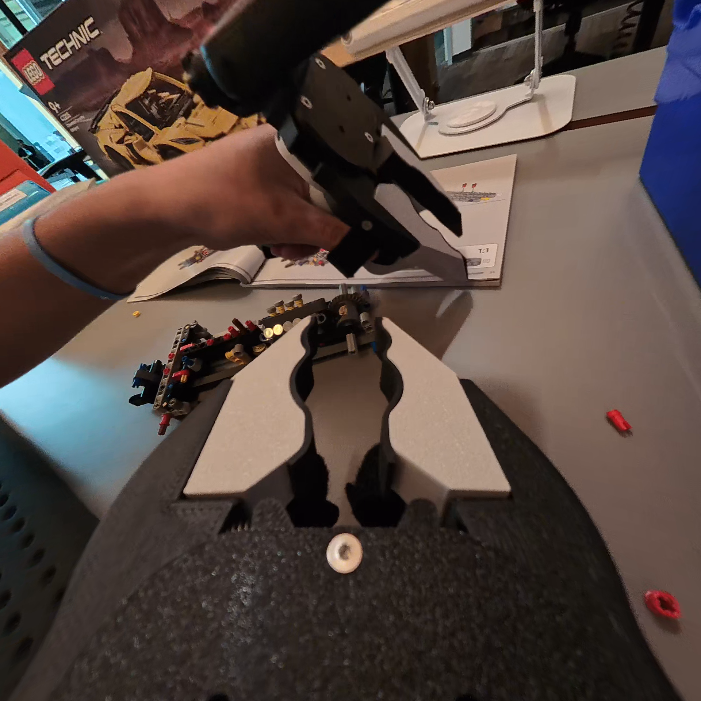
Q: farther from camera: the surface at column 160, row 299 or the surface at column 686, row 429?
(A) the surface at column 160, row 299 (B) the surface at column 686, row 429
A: (A) the surface at column 160, row 299
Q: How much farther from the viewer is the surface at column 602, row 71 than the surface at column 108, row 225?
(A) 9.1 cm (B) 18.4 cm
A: (B) 18.4 cm
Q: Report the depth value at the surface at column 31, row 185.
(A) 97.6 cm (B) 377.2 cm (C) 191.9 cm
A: (A) 97.6 cm
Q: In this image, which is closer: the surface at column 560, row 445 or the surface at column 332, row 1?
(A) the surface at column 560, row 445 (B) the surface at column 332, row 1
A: (B) the surface at column 332, row 1
